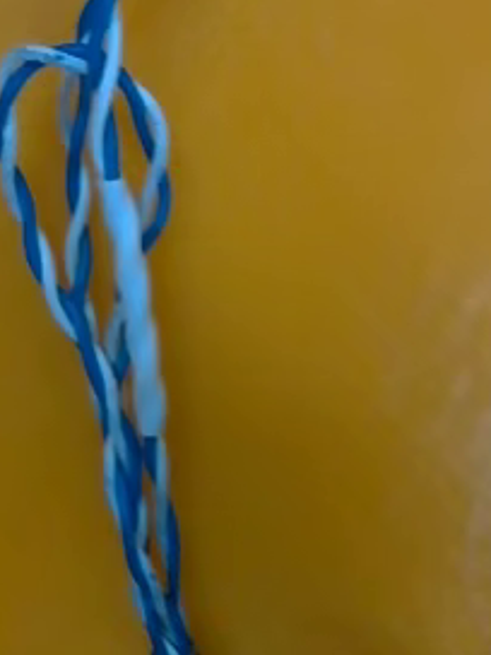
point [376, 150] depth value ... 88 mm
point [150, 87] depth value ... 86 mm
point [333, 357] depth value ... 92 mm
point [444, 90] depth value ... 87 mm
point [131, 600] depth value ... 97 mm
point [131, 201] depth value ... 87 mm
camera-to-point [22, 646] distance ... 98 mm
real distance point [376, 150] to point [131, 600] ... 51 mm
